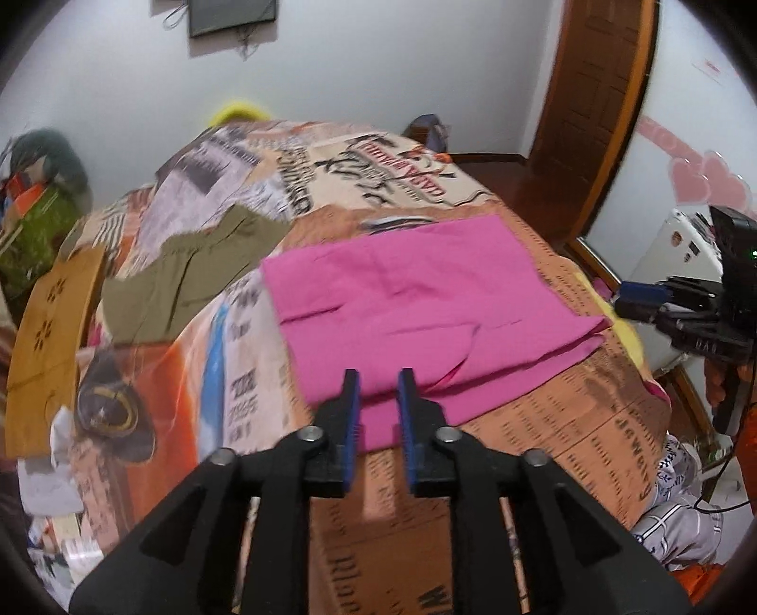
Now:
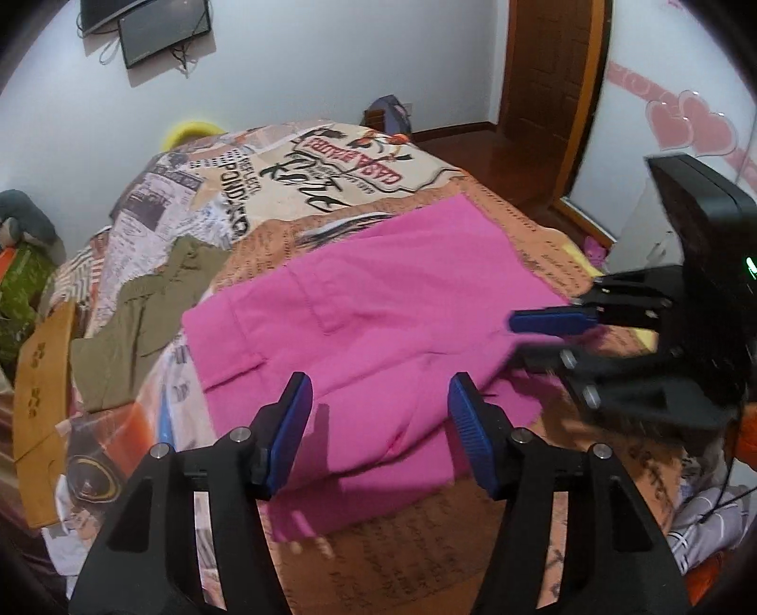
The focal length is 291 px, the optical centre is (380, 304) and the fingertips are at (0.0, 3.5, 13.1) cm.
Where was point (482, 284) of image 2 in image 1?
[508, 286]
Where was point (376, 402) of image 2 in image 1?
[435, 345]
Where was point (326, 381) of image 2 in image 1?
[392, 327]
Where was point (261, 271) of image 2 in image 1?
[325, 244]
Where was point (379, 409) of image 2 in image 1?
[435, 352]
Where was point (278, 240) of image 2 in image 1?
[339, 222]
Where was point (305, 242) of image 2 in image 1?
[364, 229]
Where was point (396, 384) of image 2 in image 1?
[449, 336]
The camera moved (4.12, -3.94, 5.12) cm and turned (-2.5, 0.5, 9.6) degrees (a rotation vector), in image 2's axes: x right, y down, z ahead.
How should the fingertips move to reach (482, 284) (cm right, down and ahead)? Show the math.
In image 1: (508, 286)
Lens distortion: too large to triangulate
Depth ≈ 25.6 cm
Right of the camera ≈ 9.4 cm
Down from the camera ≈ -1.9 cm
Offset = (right, down, depth) − fingertips = (9.4, -1.9, 25.6) − (0.0, 3.5, 13.1) = (9.4, -5.4, 12.5) cm
If I closed now, would that point be between the fingertips? no
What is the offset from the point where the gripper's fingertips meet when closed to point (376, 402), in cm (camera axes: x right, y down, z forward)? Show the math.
In image 1: (435, 345)
Lens distortion: small
With the camera's turn undone = (435, 345) rotated by (2.5, -0.5, -9.6) degrees = (437, 323)
Shift in y = 323 − 402 = -79 px
Pixels from centre = 323 − 304 = 19 px
Depth = (focal length × move down − pixels from centre × move ahead) ÷ shift = (291 × (-3.94) − 19 × 5.12) ÷ (-79) = (-1146.54 − 97.28) ÷ (-79) = -1243.82 ÷ (-79) = 15.7 cm
Right of the camera ≈ -0.2 cm
Down from the camera ≈ 5.5 cm
Offset = (right, down, depth) − fingertips = (-0.2, 5.5, 15.7) − (0.0, 3.5, 13.1) = (-0.2, 2.0, 2.6) cm
If I closed now, would that point be between the fingertips? no
